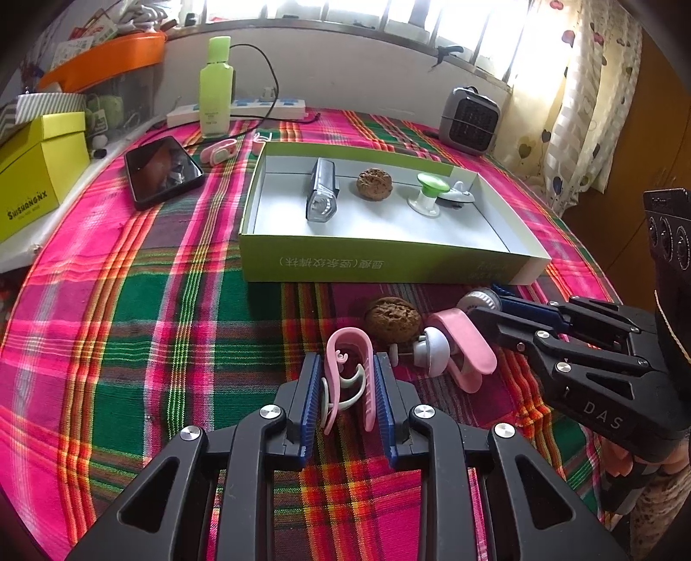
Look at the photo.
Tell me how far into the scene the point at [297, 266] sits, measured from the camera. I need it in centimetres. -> It's roughly 14.6 centimetres from the lens.
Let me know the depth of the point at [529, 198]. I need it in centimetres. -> Roughly 37.9 centimetres from the viewpoint.
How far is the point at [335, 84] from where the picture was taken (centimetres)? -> It's about 49.0 centimetres away.
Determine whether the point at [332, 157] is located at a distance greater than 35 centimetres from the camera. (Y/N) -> N
